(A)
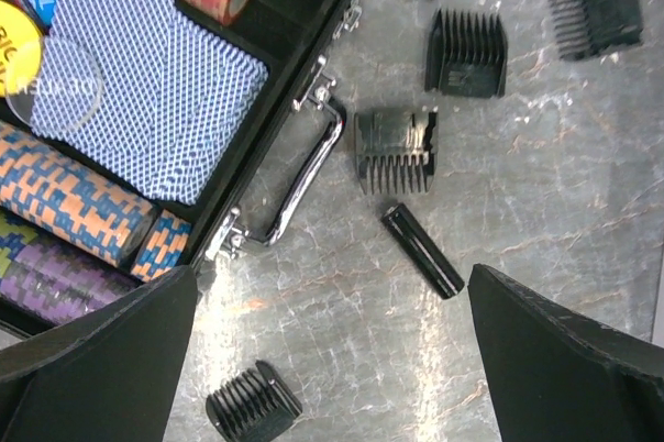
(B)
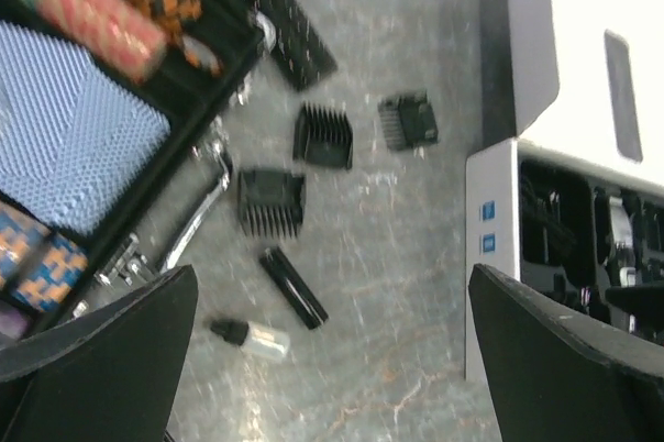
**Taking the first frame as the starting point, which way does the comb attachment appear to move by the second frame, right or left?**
left

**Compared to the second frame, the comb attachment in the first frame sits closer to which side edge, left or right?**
right

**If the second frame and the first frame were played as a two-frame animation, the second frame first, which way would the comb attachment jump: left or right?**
right

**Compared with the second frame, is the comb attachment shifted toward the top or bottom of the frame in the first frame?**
top

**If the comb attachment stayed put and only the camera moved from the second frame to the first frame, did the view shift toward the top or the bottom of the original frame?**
the bottom

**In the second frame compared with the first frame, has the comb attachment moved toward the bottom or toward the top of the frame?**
toward the bottom

